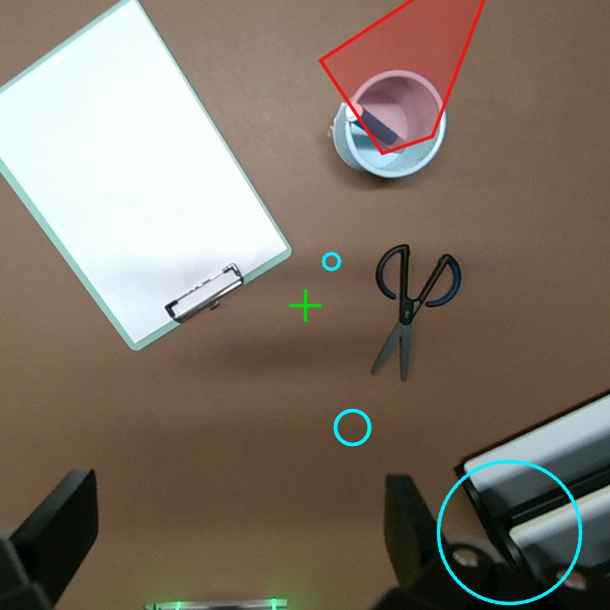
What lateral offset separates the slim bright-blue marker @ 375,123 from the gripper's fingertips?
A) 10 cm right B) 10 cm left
A)
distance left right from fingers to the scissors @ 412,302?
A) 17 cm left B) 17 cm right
B)
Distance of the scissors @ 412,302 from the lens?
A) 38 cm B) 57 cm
B)
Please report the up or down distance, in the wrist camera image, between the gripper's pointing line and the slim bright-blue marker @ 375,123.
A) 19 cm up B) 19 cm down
A)
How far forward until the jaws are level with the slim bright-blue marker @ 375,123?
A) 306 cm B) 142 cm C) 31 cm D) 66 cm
C)
